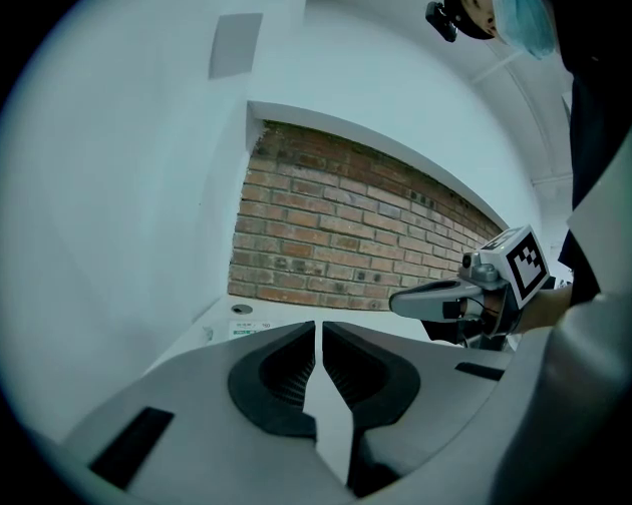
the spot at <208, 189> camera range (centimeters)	32
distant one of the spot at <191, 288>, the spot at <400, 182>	spot at <400, 182>
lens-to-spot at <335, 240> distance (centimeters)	58
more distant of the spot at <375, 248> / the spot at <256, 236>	spot at <375, 248>
